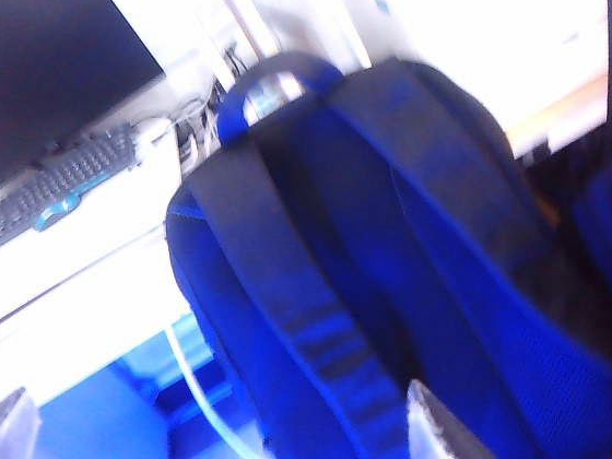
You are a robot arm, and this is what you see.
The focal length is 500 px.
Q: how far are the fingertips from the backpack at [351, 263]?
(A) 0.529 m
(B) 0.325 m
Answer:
(B)
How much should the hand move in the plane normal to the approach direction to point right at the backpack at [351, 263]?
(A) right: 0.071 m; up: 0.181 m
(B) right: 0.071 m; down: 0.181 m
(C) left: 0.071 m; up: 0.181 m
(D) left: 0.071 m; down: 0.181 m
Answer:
(B)
